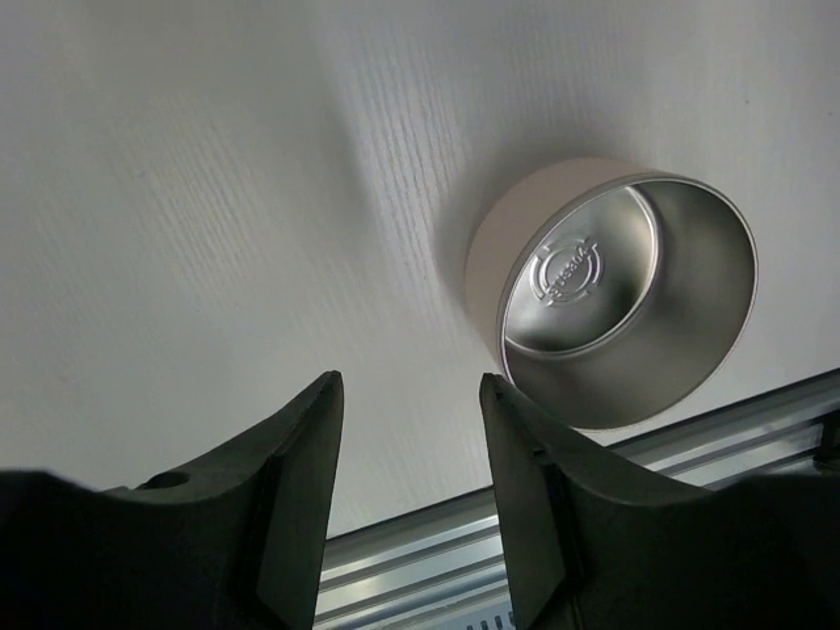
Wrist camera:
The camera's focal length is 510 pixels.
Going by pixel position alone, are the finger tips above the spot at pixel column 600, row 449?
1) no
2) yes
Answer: 2
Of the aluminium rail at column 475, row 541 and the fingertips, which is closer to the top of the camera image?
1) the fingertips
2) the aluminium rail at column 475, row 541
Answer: 1
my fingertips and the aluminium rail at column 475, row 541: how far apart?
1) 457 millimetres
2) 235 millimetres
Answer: 2
